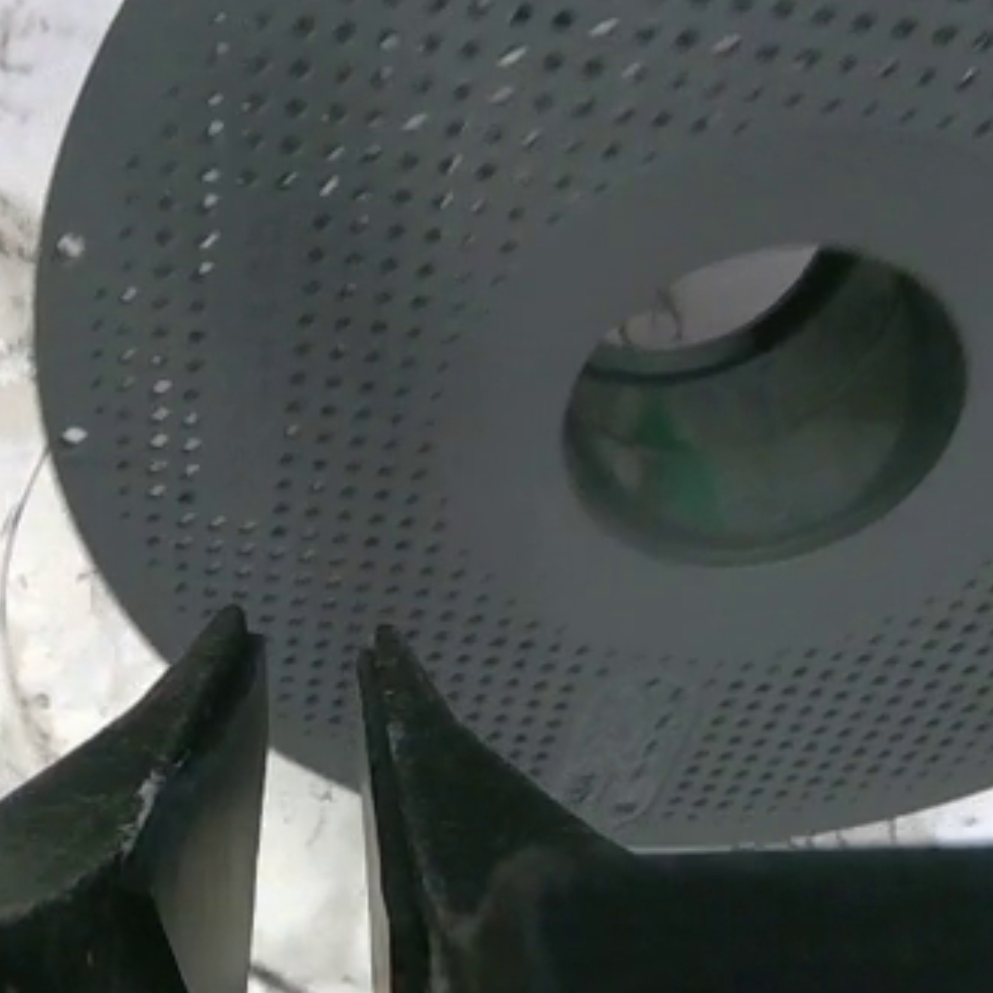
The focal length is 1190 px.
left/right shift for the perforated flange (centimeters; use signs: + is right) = 2.1
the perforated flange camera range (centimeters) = 12.7
